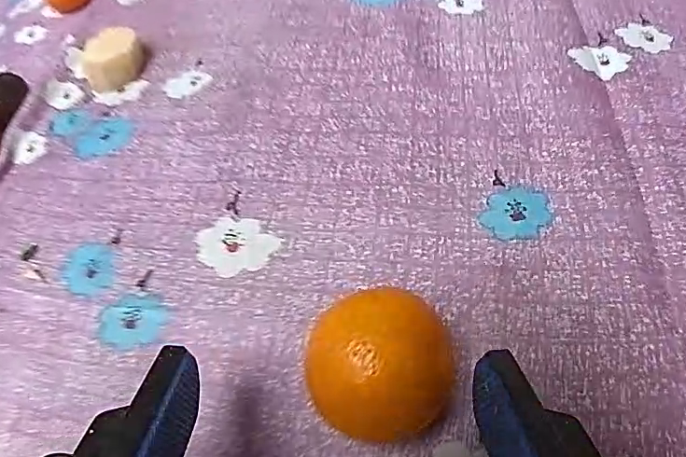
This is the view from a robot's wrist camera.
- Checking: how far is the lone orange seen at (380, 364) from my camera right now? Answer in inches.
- Depth: 4 in.
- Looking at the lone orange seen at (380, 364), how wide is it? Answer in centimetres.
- Roughly 3 cm.
